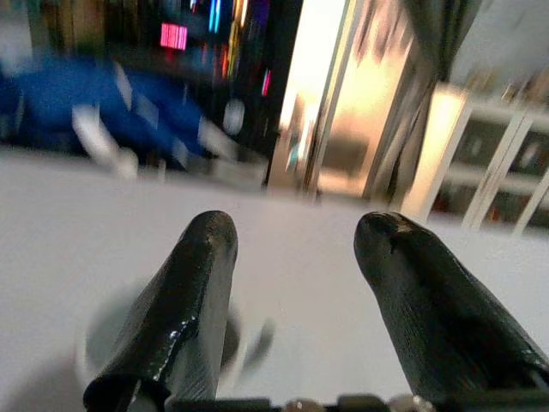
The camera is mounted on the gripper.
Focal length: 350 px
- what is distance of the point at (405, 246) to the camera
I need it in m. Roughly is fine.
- Estimated at 0.08 m.
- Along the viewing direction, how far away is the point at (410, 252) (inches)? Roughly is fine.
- 3 in, roughly.
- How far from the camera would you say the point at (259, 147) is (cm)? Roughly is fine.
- 92 cm, roughly.
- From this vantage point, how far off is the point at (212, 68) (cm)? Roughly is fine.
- Its depth is about 82 cm.
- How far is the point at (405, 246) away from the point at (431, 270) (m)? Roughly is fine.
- My estimate is 0.01 m.
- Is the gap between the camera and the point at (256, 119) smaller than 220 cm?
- Yes
